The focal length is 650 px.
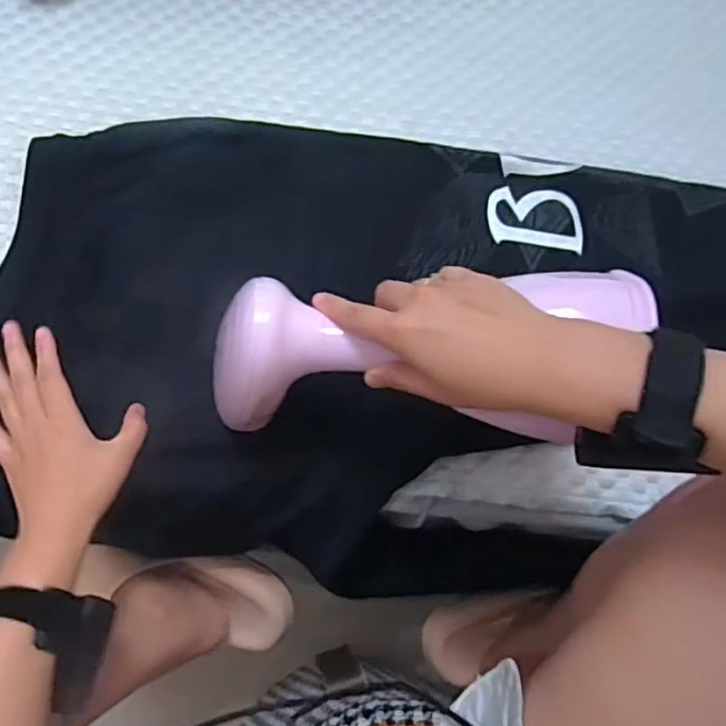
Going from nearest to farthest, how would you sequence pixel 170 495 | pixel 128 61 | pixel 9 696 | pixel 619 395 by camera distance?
pixel 619 395 → pixel 9 696 → pixel 170 495 → pixel 128 61

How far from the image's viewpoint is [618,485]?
1.802 ft

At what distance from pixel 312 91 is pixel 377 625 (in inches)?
30.43

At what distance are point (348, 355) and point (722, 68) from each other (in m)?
0.528

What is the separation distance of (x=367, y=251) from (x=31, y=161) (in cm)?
29.8

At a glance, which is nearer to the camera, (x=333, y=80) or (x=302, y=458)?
(x=302, y=458)

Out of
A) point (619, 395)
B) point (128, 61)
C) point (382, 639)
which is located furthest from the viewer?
point (382, 639)

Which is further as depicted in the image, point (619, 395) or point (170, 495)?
point (170, 495)

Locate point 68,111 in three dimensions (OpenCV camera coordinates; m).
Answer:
(-0.274, -0.234, 0.558)

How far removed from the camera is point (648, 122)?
0.639 metres

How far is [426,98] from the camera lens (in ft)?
2.017

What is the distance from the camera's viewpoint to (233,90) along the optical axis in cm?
58.6

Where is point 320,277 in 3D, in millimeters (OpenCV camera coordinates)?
(-40, -75, 552)

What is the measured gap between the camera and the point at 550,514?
54.0 cm

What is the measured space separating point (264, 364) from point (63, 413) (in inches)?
6.53

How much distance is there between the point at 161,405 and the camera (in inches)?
19.76

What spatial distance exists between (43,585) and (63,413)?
120 mm

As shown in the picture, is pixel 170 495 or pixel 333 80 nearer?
pixel 170 495

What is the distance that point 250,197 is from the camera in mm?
555

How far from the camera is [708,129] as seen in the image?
25.21 inches

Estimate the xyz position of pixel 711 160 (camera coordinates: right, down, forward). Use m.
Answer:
(0.318, -0.192, 0.631)

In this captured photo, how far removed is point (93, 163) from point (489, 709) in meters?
0.515

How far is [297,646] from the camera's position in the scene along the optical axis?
39.68 inches
